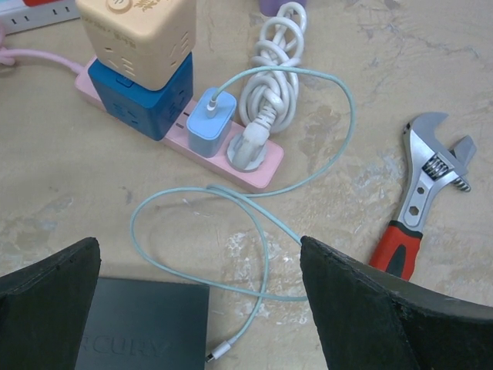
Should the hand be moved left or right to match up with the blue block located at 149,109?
left
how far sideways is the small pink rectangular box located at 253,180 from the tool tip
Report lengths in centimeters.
right 4.5 cm
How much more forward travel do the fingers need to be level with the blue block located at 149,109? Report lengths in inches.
4.9 in
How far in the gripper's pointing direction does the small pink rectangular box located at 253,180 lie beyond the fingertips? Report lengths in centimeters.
12.0 cm
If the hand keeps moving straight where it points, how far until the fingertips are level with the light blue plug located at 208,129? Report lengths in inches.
4.9 in
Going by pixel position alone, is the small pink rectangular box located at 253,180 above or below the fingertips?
above
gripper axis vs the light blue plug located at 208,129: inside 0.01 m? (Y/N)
N
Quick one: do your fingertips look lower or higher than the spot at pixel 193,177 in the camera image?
lower
